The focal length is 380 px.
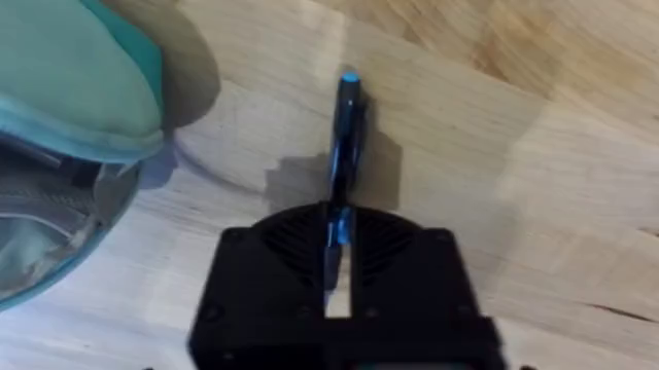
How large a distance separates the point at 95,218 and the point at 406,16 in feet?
0.506

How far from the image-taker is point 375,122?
18.3cm

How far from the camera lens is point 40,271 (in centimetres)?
14.1

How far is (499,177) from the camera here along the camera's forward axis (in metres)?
0.198

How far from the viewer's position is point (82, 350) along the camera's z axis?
0.276 m

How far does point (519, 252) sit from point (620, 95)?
99 millimetres

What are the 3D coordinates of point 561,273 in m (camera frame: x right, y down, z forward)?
(0.141, 0.059, 0.233)

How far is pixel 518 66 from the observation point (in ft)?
0.555

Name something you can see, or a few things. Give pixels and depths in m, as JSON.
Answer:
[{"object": "black pen", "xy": [346, 154], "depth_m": 0.195}]

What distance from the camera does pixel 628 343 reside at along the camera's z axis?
26.5cm

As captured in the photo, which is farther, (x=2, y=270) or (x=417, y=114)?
(x=417, y=114)

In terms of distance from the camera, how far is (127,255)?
0.228m

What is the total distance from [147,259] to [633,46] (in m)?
0.275

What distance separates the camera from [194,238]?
22.1 cm

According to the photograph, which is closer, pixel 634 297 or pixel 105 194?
pixel 105 194

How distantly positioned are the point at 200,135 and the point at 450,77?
0.403 feet

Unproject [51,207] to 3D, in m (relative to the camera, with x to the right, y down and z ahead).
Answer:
(-0.116, 0.011, 0.154)

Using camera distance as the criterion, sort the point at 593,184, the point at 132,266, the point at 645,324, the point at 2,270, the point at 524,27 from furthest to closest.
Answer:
the point at 645,324, the point at 132,266, the point at 593,184, the point at 524,27, the point at 2,270
